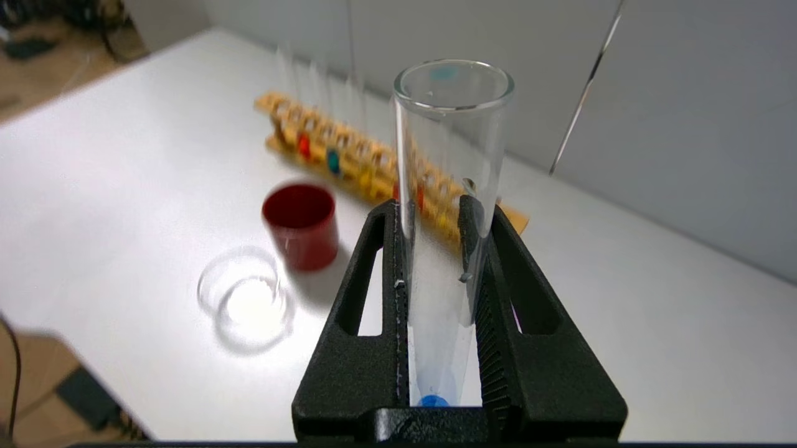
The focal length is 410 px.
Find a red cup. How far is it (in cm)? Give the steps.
Pixel: (297, 206)
Opposite edges: (295, 184), (305, 271)
Size in the image = √((305 - 295)² + (271 - 184)²) = 88 px
Physical size ≈ 10.3 cm
Depth = focal length · physical size / size in the image = 410 · 10.3 / 88 = 48.0 cm
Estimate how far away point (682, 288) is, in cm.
50.3
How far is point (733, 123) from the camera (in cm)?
43.6
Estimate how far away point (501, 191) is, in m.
0.599
